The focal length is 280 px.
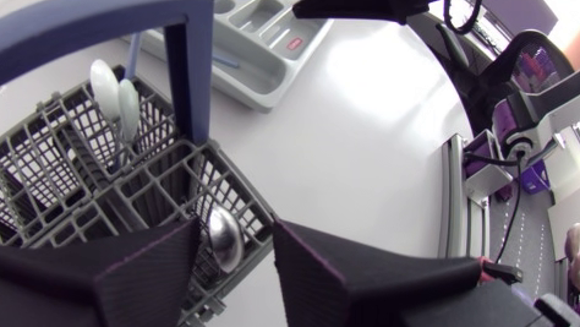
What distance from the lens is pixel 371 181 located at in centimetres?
33.3

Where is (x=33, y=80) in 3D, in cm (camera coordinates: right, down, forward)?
(-32.1, -10.5, 22.8)

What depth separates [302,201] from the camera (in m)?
0.287

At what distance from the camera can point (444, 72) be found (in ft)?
1.965

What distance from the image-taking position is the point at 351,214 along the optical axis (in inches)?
11.81

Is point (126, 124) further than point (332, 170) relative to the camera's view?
No

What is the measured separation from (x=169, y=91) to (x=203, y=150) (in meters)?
0.195

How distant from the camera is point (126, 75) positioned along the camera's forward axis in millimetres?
140

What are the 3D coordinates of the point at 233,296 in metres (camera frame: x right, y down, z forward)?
(-0.046, 0.116, 0.217)

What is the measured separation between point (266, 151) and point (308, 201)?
71mm

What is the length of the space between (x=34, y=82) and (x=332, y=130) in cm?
39.6

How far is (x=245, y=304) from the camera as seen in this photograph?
0.218m

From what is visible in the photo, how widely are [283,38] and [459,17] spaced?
1.261m

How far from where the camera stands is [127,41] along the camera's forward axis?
304mm

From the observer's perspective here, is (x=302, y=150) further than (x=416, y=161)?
No

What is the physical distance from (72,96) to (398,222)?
34.5cm

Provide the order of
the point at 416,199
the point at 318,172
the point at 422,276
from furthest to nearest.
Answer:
1. the point at 416,199
2. the point at 318,172
3. the point at 422,276

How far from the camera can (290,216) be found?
274 mm

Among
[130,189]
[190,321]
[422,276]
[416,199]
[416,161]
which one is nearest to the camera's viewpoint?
[422,276]

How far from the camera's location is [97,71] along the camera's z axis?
0.346ft

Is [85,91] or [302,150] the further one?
[302,150]

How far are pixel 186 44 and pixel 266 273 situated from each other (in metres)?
0.211

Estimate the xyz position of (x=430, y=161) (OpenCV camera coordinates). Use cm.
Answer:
(22.2, -0.2, 39.9)
